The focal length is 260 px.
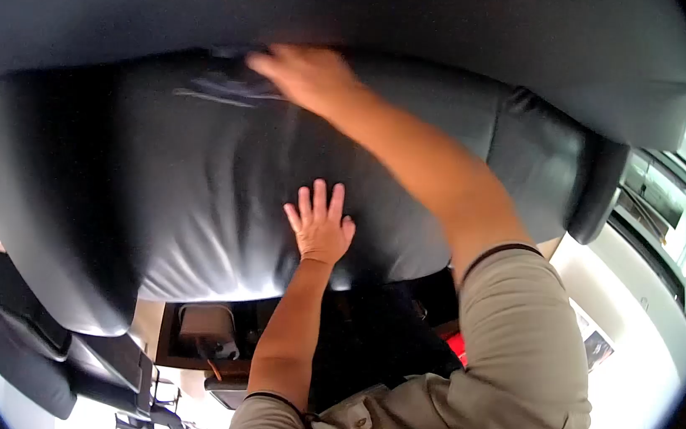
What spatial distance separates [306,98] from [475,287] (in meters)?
0.27

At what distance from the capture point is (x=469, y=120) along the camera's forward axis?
456mm

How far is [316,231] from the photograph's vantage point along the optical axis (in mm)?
445

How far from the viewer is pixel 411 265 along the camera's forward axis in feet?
2.03

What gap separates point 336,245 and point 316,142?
0.18 metres

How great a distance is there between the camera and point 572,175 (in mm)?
682

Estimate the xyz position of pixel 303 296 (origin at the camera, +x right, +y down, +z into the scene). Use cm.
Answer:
(-6.1, 12.7, 38.3)

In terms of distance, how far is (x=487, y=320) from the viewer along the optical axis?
0.541 ft

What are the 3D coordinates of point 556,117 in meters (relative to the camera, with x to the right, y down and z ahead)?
(0.637, -0.269, 0.528)

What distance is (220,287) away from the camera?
50.0cm

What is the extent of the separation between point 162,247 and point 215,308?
0.67 metres

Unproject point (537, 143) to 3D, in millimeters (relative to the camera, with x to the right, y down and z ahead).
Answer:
(535, -182, 538)

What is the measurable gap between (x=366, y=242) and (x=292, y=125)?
0.32m

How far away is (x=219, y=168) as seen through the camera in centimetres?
34.8

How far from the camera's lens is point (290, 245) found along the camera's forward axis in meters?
0.48

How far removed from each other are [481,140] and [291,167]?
1.335 feet

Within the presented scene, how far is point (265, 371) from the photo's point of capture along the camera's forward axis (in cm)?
30.0
